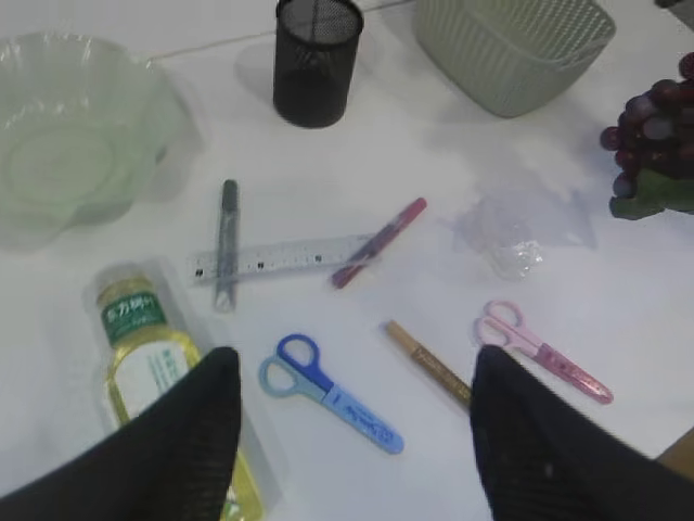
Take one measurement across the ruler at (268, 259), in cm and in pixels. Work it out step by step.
True size ≈ 15.0 cm
Edges: (188, 270), (359, 248)
Size in pixels = sqrt((359 - 188)^2 + (270 - 248)^2) = 172 px
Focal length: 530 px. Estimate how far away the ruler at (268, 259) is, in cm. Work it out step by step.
Depth = focal length * true size / size in pixels = 530 * 15.0 / 172 = 46.2 cm
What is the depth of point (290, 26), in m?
0.529
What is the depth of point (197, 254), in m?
0.462
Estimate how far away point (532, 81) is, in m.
0.545
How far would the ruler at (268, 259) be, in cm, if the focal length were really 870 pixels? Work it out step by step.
Depth = focal length * true size / size in pixels = 870 * 15.0 / 172 = 75.9 cm
